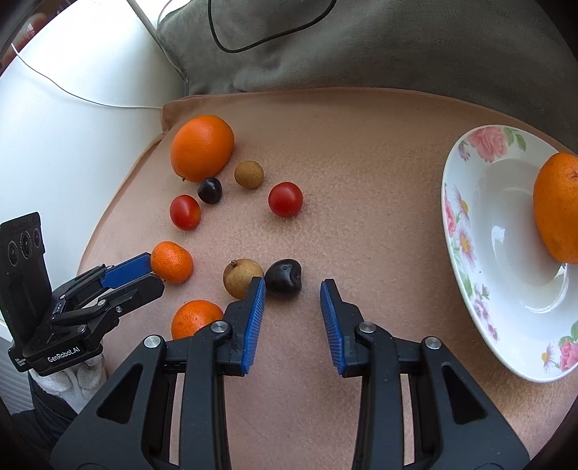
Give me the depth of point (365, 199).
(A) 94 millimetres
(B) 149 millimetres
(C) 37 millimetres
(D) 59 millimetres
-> (B) 149 millimetres
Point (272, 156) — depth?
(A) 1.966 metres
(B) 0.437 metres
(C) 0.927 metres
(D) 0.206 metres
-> (D) 0.206 metres
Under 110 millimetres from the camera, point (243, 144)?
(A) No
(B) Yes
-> (A) No
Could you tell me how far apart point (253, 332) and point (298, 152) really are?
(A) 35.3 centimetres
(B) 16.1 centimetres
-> (B) 16.1 centimetres
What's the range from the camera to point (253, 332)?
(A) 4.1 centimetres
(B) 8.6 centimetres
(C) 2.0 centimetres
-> (B) 8.6 centimetres
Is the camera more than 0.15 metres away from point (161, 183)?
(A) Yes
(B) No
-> (A) Yes
